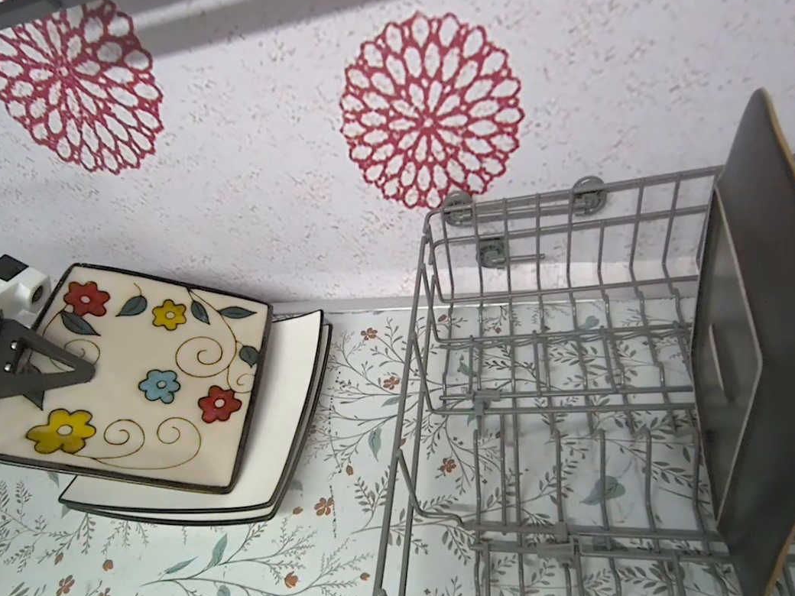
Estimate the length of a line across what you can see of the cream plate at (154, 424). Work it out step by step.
Real span ≈ 20.2 cm
Edge pixels: (101, 476), (145, 276)
Span in the image = √((145 − 101)² + (476 − 276)²) = 205 px
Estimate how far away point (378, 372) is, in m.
0.516
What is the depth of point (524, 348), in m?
0.485
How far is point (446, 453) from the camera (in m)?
0.433
